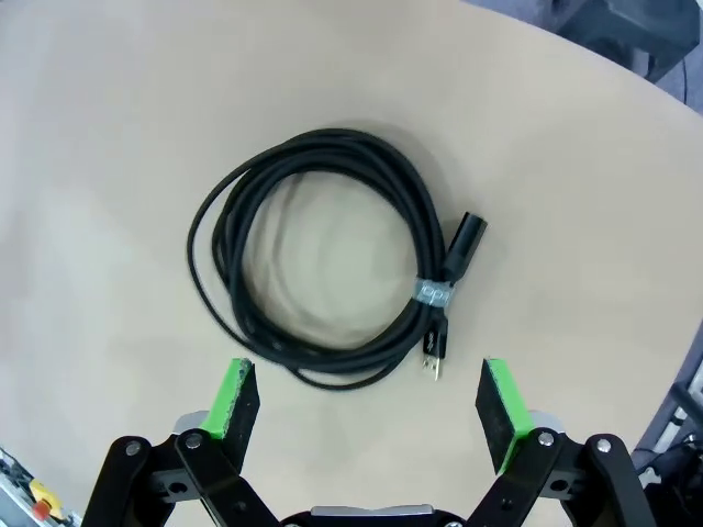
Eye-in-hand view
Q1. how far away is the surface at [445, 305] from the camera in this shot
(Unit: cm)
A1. 19.6 cm

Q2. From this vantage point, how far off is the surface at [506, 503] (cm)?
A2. 7.2 cm

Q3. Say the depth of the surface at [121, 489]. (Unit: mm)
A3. 73 mm

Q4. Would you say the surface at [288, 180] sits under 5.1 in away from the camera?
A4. no

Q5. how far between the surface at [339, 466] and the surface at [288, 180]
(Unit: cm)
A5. 18.6 cm

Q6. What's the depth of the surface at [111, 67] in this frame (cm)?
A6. 22.9 cm

